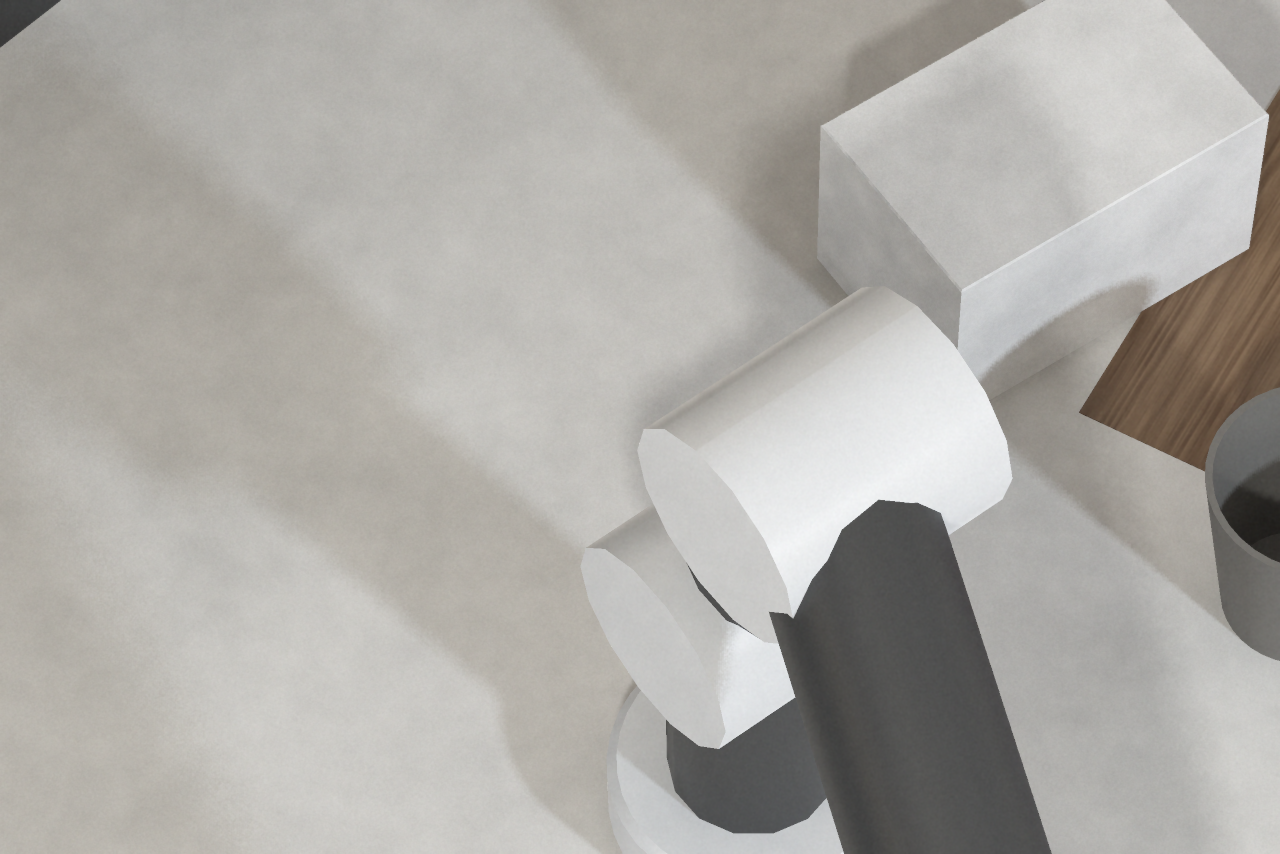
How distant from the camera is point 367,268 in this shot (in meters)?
2.230

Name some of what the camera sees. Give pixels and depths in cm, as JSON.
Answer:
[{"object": "box", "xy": [1044, 180], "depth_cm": 212.7}]

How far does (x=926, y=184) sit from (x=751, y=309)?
0.402ft

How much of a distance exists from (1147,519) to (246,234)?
40.3cm

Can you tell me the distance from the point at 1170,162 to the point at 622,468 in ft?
0.849

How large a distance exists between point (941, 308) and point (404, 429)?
0.233 m

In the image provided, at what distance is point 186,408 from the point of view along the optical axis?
2194 mm

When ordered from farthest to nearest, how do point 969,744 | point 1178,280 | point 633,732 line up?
1. point 1178,280
2. point 633,732
3. point 969,744

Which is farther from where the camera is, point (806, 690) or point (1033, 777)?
point (1033, 777)

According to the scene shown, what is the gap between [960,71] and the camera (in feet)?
7.075

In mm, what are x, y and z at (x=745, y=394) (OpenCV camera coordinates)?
(36, -11, 1787)

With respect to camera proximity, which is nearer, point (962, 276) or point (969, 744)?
point (969, 744)

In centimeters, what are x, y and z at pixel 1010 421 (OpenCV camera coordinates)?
(15.4, -0.2, 218.5)

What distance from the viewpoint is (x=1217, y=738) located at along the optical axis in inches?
82.86

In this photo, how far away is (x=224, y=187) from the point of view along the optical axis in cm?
225.3

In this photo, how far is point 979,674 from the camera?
1771mm

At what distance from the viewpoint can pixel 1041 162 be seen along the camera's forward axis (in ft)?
6.995

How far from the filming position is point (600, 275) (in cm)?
222.6
